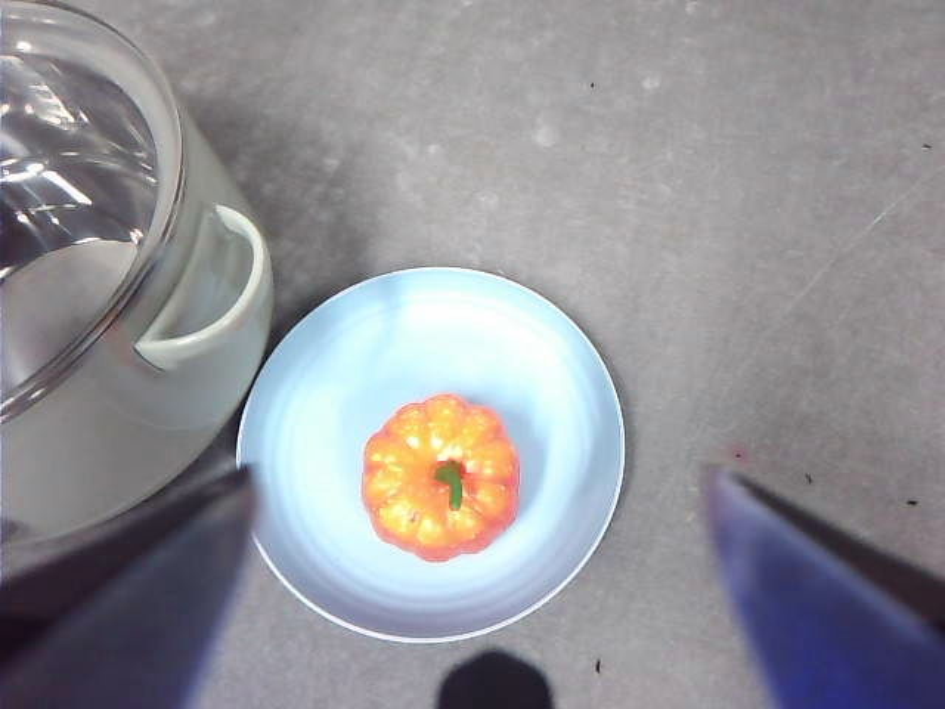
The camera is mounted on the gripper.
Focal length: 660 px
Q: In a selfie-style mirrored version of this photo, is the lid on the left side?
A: no
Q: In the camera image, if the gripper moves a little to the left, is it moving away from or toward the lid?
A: toward
